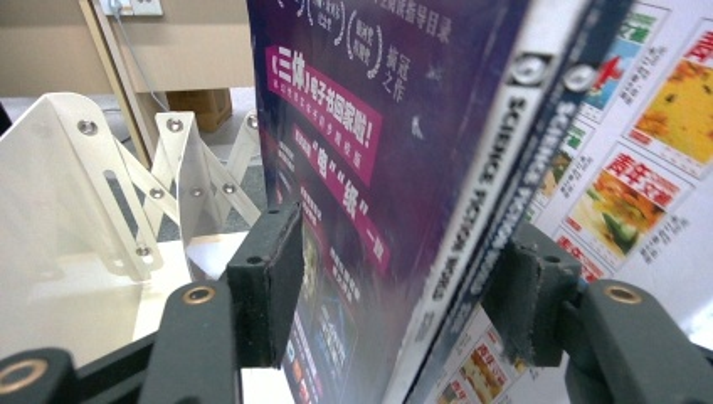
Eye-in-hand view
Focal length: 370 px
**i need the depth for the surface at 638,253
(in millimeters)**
Roughly 111 millimeters

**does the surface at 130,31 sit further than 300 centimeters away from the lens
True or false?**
False

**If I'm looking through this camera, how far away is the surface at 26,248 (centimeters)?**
Roughly 17.0 centimeters

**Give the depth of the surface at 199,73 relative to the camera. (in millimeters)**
Roughly 1333 millimeters

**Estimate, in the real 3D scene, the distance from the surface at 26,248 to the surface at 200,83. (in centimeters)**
Roughly 134.9 centimeters

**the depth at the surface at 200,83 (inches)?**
Roughly 53.6 inches

